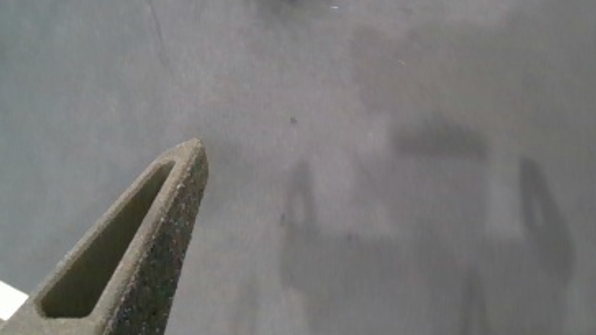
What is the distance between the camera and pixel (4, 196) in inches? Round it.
~11 inches

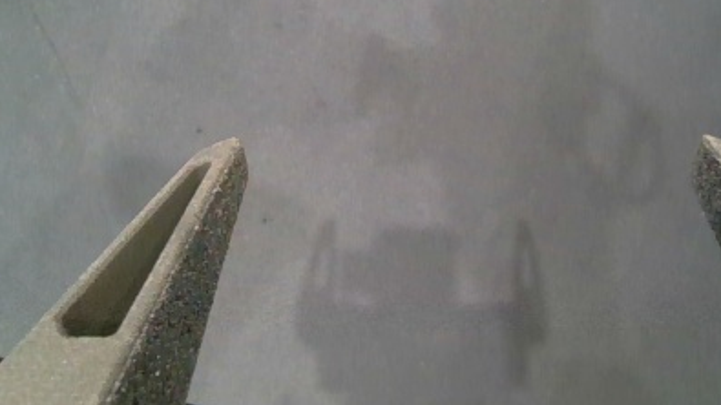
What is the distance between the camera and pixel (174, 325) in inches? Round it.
~4 inches

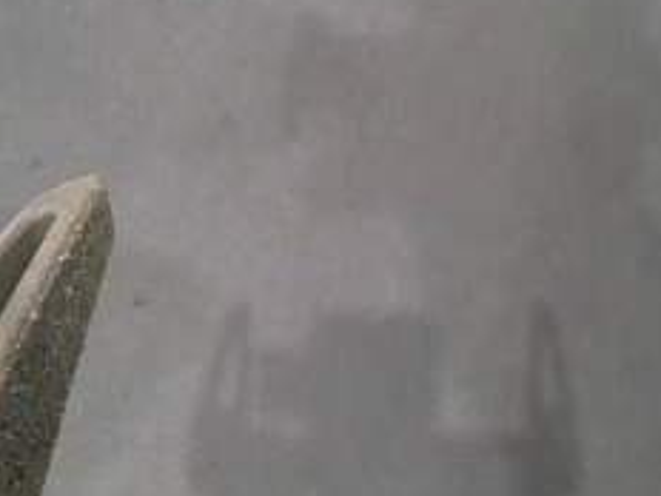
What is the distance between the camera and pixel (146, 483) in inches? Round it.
~12 inches

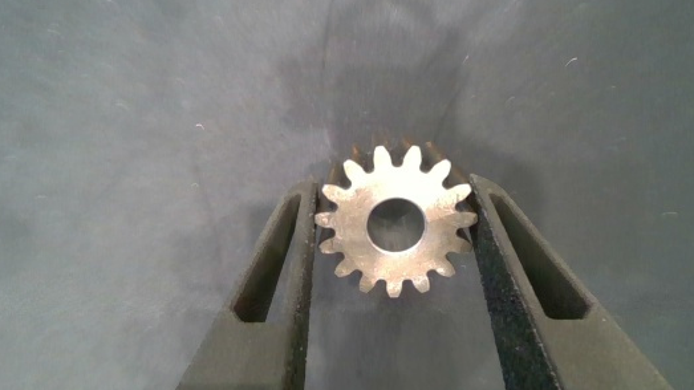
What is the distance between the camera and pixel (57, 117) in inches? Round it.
~6 inches

